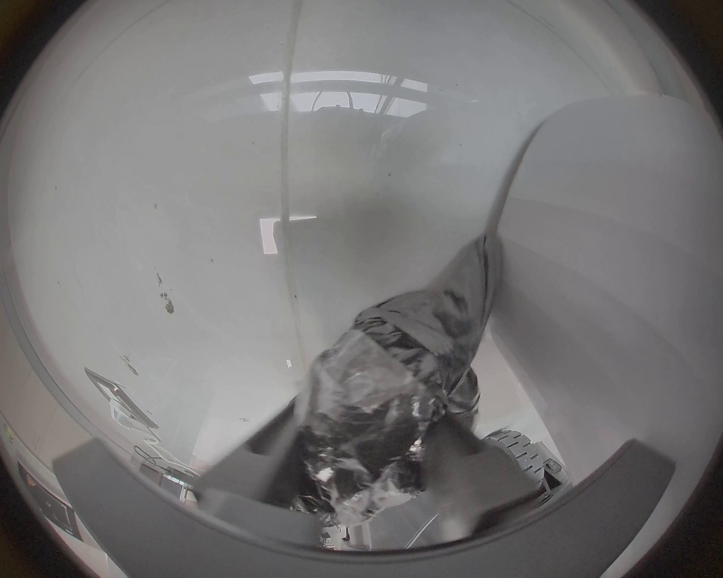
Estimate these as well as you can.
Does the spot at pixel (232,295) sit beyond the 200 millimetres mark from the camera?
nope
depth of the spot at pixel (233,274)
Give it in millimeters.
112 millimetres
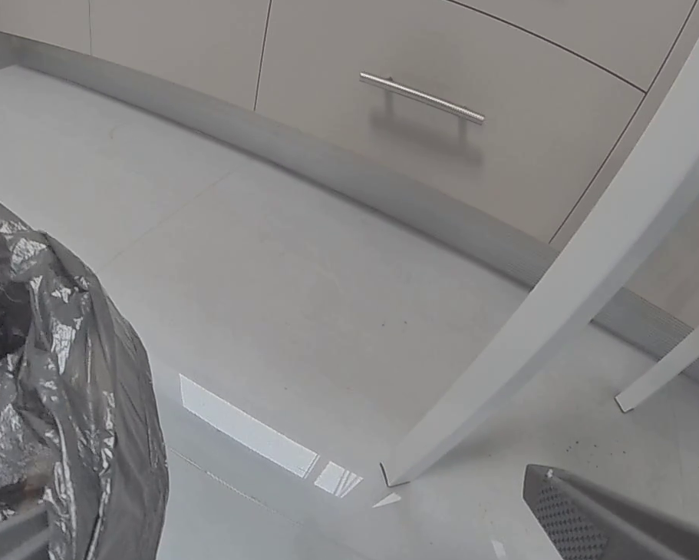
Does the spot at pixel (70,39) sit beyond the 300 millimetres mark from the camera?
yep
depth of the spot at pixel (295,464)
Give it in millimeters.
341 millimetres
